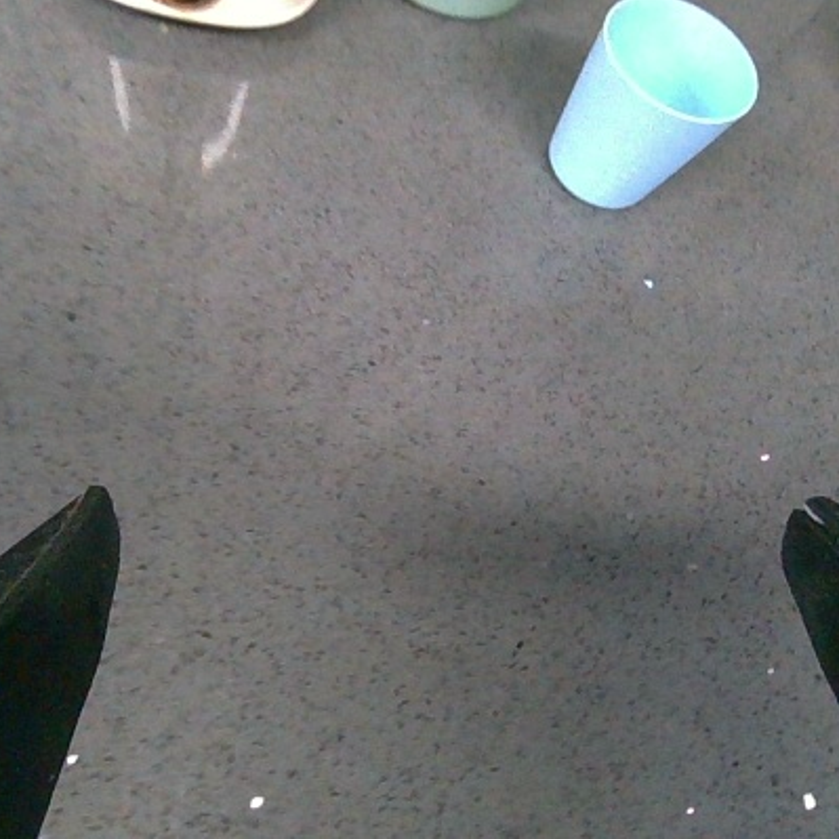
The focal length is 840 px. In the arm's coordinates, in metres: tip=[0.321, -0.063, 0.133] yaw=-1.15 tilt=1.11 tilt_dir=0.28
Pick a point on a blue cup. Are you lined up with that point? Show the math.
Blue cup: pixel (667, 80)
Going straight down, the gripper lands at: (209, 745)
Error right in the picture: about 0.185 m
Error up in the picture: about 0.303 m
Picture right, in the arm's axes = (cos(yaw), sin(yaw)) = (cos(-1.15), sin(-1.15)) = (0.408, -0.913)
Picture up, in the arm's axes = (-sin(yaw), cos(yaw)) = (0.913, 0.408)
Move = error right * picture right + error up * picture up = 0.185 * (0.408, -0.913) + 0.303 * (0.913, 0.408) = (0.352, -0.045) m
New position = tip + move = (0.321, -0.063) + (0.352, -0.045) = (0.673, -0.108) m
Distance to move = sqrt(0.352^2 + (-0.045)^2) = 0.355 m
Lined up (within 0.02 m)? 0.355 >= 0.02, so no
